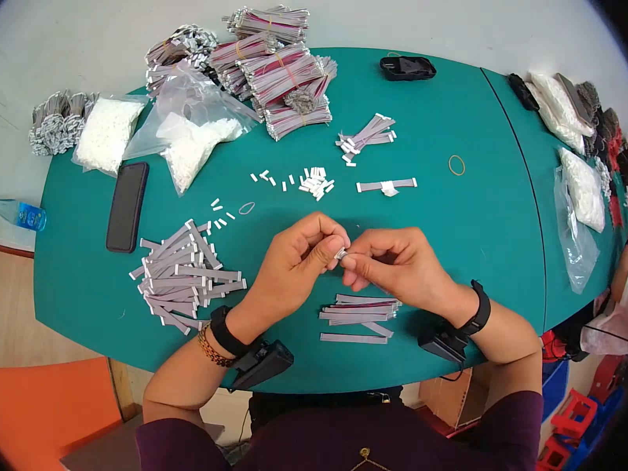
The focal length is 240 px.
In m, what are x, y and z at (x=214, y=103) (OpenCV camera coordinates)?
(-0.140, -0.191, 0.287)

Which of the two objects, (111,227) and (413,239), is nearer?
(413,239)

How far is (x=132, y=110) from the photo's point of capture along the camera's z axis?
313 mm

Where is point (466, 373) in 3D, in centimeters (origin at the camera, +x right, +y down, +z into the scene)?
(53.8, 47.7, 61.0)

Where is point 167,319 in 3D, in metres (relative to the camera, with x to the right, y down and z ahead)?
(-0.212, 0.126, 0.290)

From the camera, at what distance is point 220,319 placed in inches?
8.86

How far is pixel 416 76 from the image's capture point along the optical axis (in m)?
0.35

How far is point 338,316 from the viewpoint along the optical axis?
0.29 meters

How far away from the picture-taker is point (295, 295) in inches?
8.45

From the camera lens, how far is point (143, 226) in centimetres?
32.0

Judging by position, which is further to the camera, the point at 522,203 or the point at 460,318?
the point at 522,203

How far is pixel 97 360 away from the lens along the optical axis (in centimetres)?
68.2

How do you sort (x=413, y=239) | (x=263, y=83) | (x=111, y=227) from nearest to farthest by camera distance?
1. (x=413, y=239)
2. (x=263, y=83)
3. (x=111, y=227)

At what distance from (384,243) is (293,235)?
0.279 ft

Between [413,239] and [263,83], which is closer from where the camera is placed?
[413,239]

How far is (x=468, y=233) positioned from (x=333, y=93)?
1.008ft

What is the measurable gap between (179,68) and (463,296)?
45.1 centimetres

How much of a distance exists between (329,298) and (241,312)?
0.384 ft

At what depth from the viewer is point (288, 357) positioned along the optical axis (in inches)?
8.83

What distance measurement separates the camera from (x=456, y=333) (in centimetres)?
22.2

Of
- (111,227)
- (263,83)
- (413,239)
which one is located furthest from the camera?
(111,227)

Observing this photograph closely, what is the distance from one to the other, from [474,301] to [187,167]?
1.312ft

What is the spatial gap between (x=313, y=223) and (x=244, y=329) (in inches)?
4.85
